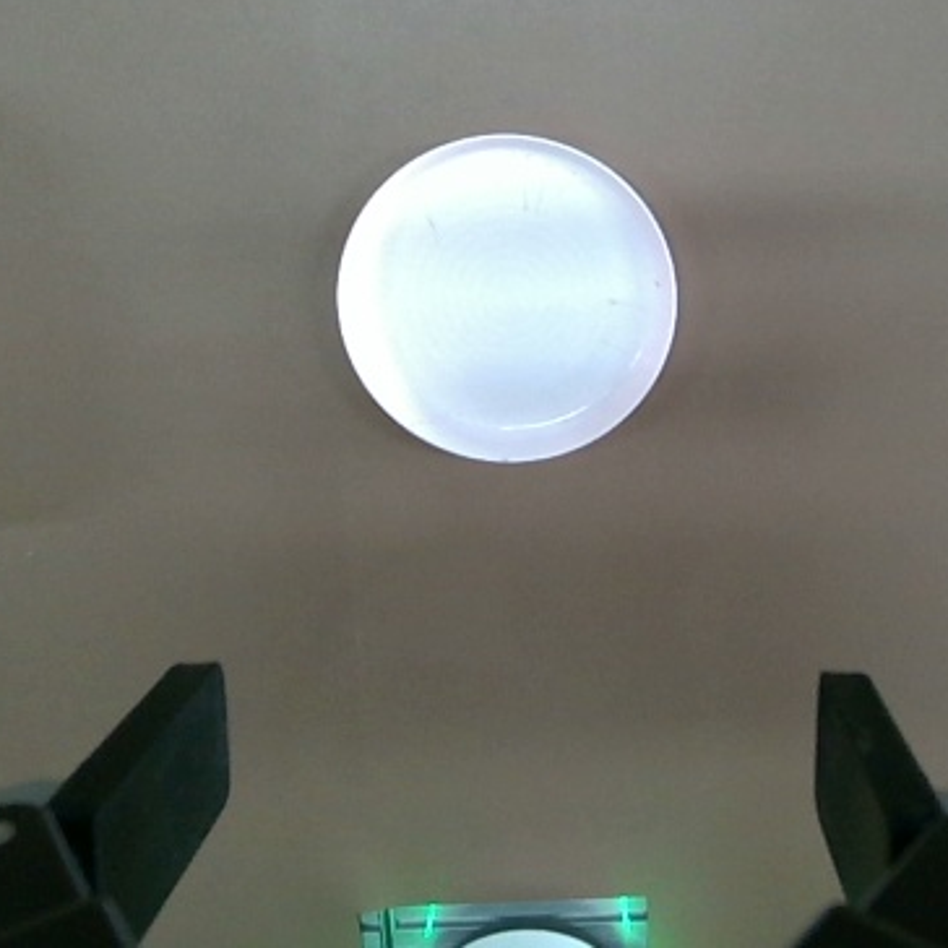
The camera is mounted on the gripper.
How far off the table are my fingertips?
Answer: 16.3 inches
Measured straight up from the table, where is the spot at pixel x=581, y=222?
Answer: 0.0 inches
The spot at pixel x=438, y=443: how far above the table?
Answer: 0.7 inches
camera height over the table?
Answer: 21.9 inches
